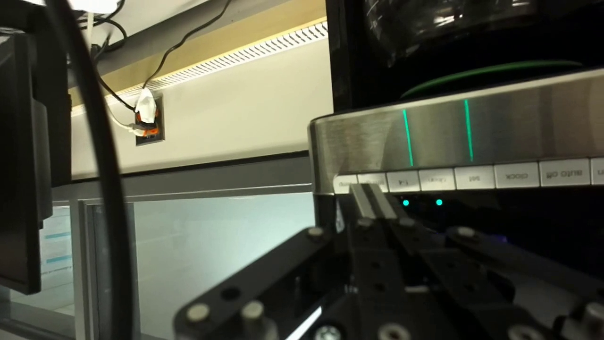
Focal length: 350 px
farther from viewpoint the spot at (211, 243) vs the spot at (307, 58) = the spot at (211, 243)
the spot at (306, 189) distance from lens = 66.4 centimetres
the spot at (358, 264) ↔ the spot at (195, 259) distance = 96.3 centimetres
